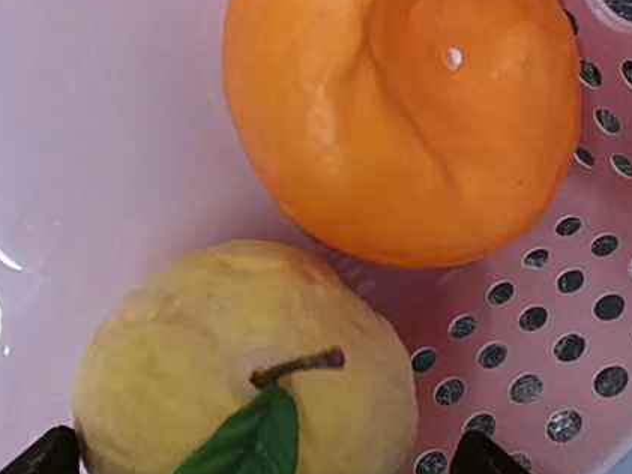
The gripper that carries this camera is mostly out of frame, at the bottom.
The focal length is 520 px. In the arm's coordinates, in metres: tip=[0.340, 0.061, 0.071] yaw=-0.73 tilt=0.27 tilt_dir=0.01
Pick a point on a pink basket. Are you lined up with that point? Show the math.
Pink basket: pixel (17, 137)
Spot straight below the gripper: (267, 462)
Gap right in the image ~ -0.053 m
Gap up in the image ~ 0.060 m
Image right, in the arm's axes = (cos(yaw), sin(yaw)) = (cos(-0.73), sin(-0.73)) = (0.745, -0.667)
Image up, in the arm's axes = (-sin(yaw), cos(yaw)) = (0.667, 0.745)
Move = gap right * image right + gap up * image up = -0.053 * (0.745, -0.667) + 0.060 * (0.667, 0.745) = (0.001, 0.080) m
New position = tip + move = (0.340, 0.061) + (0.001, 0.080) = (0.341, 0.141) m
Length of the move = sqrt(0.001**2 + 0.080**2) = 0.080 m
Lined up (within 0.02 m)? 0.080 >= 0.02, so no
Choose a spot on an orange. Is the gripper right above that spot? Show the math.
Orange: pixel (401, 59)
Spot straight below the gripper: (267, 462)
Gap right in the image ~ 0.023 m
Gap up in the image ~ 0.076 m
Image right, in the arm's axes = (cos(yaw), sin(yaw)) = (cos(-0.73), sin(-0.73)) = (0.745, -0.667)
Image up, in the arm's axes = (-sin(yaw), cos(yaw)) = (0.667, 0.745)
Move = gap right * image right + gap up * image up = 0.023 * (0.745, -0.667) + 0.076 * (0.667, 0.745) = (0.068, 0.041) m
New position = tip + move = (0.340, 0.061) + (0.068, 0.041) = (0.408, 0.102) m
Length of the move = sqrt(0.068**2 + 0.041**2) = 0.079 m
Lined up (within 0.02 m)? 0.079 >= 0.02, so no
